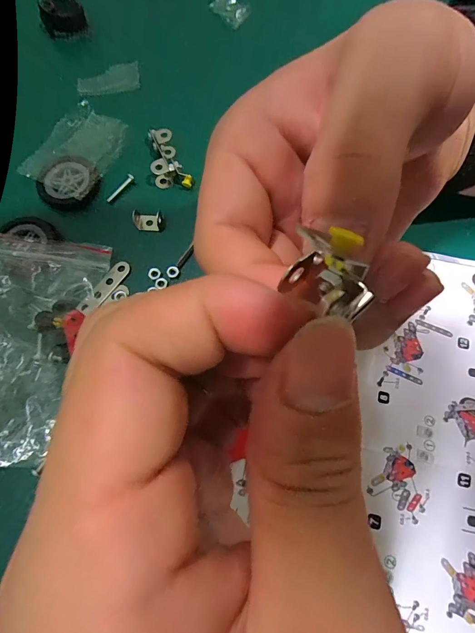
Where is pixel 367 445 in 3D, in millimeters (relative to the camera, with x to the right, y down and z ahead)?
(64, 64, 170)

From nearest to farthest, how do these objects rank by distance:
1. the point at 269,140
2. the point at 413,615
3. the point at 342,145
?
the point at 342,145 < the point at 269,140 < the point at 413,615

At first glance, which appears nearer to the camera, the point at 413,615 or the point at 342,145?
the point at 342,145

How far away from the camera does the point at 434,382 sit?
0.591 feet

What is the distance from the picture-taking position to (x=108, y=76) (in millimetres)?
242

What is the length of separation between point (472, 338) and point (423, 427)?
5.8 centimetres

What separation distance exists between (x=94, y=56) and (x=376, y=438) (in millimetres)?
343

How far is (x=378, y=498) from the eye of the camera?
162 millimetres

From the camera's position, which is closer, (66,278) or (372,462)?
(372,462)

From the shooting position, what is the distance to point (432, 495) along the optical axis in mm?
163

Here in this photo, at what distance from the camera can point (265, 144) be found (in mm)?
101

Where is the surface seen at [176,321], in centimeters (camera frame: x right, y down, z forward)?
(-1.1, 0.1, 6.4)

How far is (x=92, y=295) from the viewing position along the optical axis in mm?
194

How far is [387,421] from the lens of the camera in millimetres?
174

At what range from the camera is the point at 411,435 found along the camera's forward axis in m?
0.17

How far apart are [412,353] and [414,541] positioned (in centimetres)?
8.8

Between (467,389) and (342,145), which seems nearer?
(342,145)

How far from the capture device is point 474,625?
0.15 meters

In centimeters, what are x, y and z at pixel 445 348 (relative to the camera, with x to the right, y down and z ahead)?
(11.3, 1.8, 18.6)

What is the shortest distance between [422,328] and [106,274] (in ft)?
0.59

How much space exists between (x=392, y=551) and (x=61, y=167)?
275 millimetres

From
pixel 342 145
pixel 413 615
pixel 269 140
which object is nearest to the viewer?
pixel 342 145

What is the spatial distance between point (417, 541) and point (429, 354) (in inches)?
3.52
